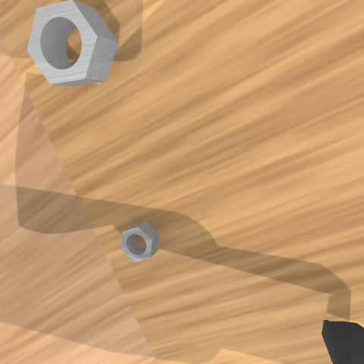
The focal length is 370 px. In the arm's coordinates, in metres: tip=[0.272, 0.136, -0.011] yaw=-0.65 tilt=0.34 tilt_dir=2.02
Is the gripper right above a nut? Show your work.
Nut: at (134, 246)
Going straight down, the gripper lands at: (167, 284)
Offset right in the picture ≈ -0.009 m
Offset up in the picture ≈ 0.012 m
Picture right, in the arm's axes = (cos(yaw), sin(yaw)) = (cos(-0.65), sin(-0.65)) = (0.796, -0.605)
Picture up, in the arm's axes = (-sin(yaw), cos(yaw)) = (0.605, 0.796)
Move = offset right * picture right + offset up * picture up = -0.009 * (0.796, -0.605) + 0.012 * (0.605, 0.796) = (0.000, 0.015) m
New position = tip + move = (0.272, 0.136) + (0.000, 0.015) = (0.272, 0.151) m
Length of the move = sqrt(0.000^2 + 0.015^2) = 0.015 m
Lined up (within 0.02 m)? 0.015 < 0.02, so yes
